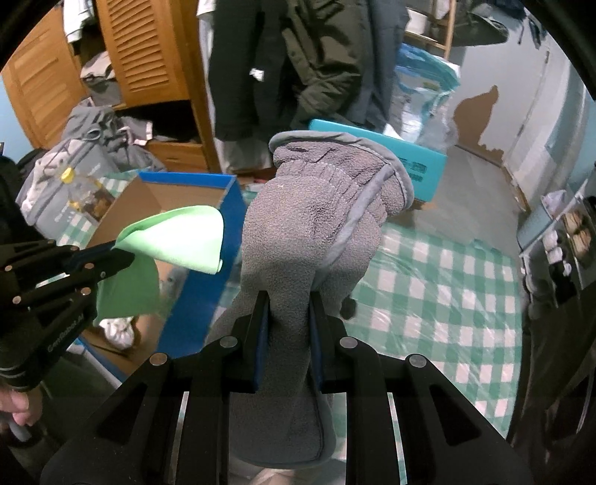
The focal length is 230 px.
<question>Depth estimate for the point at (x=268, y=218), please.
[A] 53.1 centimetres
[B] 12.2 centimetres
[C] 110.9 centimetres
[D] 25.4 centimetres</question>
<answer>[B] 12.2 centimetres</answer>
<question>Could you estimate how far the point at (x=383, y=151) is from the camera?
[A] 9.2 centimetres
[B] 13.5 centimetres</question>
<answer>[B] 13.5 centimetres</answer>
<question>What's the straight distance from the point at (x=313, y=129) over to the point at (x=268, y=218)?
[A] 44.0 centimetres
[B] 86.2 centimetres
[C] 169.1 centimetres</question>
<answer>[A] 44.0 centimetres</answer>
